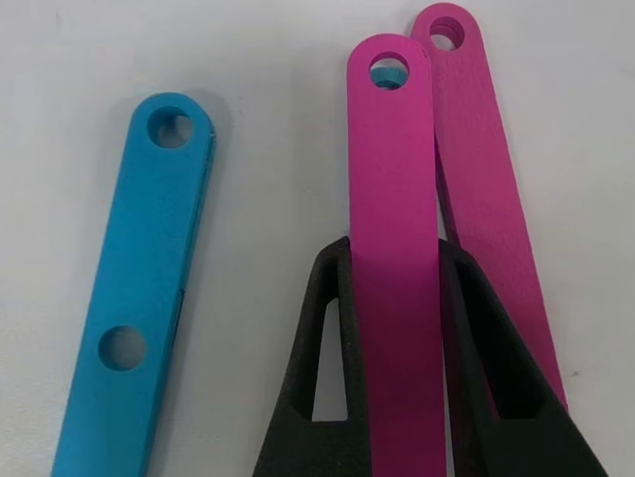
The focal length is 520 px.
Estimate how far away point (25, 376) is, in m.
0.116
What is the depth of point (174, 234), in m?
0.119
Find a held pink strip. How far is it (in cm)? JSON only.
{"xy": [397, 274], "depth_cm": 11.0}
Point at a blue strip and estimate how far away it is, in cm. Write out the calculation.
Location: (128, 330)
Opposite edges: (86, 322), (172, 341)
Size in the image = sqrt((172 - 86)**2 + (341 - 322)**2) = 88 px
Physical size ~ 1.9 cm
Distance from the camera = focal length * physical size / size in the image = 520 * 1.9 / 88 = 11.2 cm
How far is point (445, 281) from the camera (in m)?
0.106
